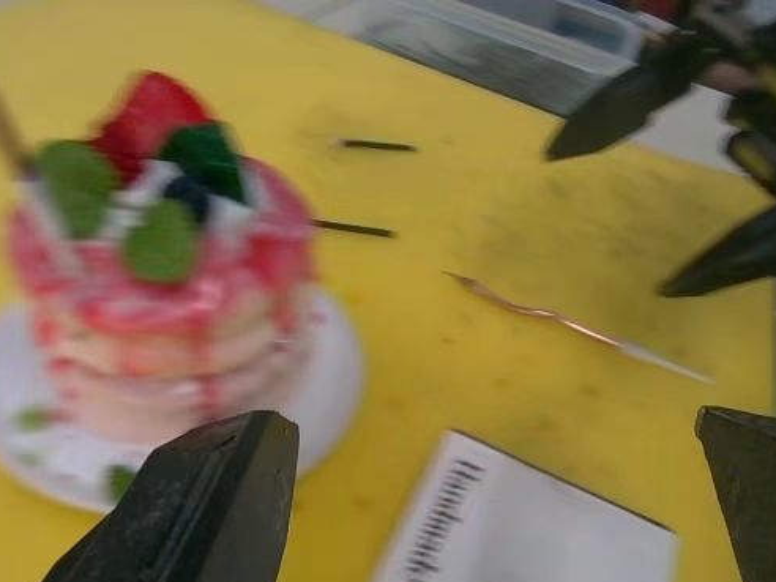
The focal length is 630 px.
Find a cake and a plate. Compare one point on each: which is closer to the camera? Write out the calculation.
Cake: at (160, 245), depth ~ 14.8 cm
Plate: at (62, 461), depth ~ 16.8 cm
Comparison: 14.8 < 16.8
Answer: cake
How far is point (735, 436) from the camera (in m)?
0.092
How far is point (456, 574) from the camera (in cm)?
18.5
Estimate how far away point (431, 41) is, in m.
0.469
